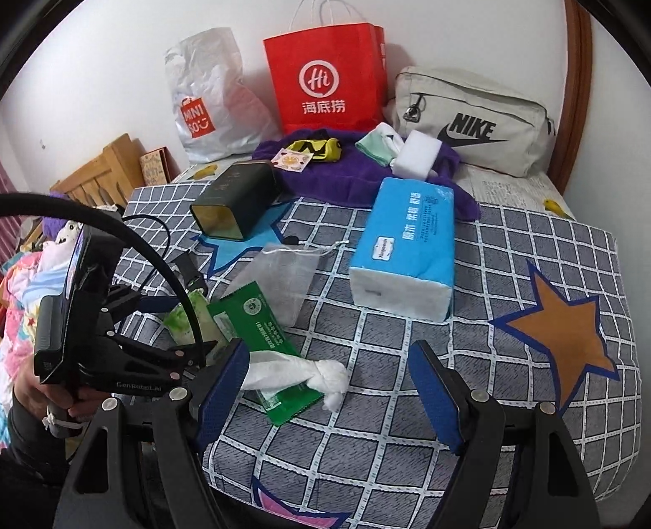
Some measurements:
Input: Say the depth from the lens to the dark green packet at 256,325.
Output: 0.219 meters.
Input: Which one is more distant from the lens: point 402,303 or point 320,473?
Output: Point 402,303.
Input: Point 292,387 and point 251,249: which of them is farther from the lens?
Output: Point 251,249.
